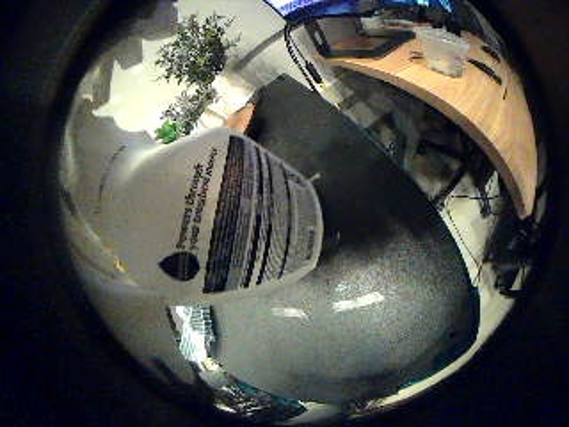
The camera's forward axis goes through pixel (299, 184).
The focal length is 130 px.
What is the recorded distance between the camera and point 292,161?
0.658ft

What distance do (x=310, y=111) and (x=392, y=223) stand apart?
0.22 meters

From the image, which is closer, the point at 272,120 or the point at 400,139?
the point at 272,120

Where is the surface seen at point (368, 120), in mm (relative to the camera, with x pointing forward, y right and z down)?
(867, 478, -439)

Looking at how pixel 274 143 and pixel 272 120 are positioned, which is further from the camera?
pixel 272 120

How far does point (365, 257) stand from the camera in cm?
10.2

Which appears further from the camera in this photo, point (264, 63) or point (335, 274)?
point (264, 63)

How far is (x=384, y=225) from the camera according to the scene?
105 millimetres

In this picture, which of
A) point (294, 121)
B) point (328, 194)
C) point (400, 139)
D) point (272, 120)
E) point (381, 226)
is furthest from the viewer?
point (400, 139)

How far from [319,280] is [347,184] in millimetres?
104

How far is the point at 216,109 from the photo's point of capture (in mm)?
431

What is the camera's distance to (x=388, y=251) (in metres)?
0.09

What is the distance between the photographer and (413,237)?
3.44 inches

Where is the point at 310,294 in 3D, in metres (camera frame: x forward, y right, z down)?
(0.110, 0.007, 0.117)

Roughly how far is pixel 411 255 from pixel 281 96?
416 millimetres

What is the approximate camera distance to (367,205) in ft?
0.40

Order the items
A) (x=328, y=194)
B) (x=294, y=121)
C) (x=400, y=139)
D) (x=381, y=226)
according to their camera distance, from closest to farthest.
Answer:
(x=381, y=226)
(x=328, y=194)
(x=294, y=121)
(x=400, y=139)

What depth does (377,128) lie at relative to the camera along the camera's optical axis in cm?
93.1

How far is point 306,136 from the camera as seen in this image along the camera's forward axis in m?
0.21

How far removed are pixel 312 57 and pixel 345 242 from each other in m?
0.70

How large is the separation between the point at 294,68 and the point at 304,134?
524 millimetres

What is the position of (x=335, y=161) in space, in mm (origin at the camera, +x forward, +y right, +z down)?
(161, 39, -24)

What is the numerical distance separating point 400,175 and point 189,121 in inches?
22.62
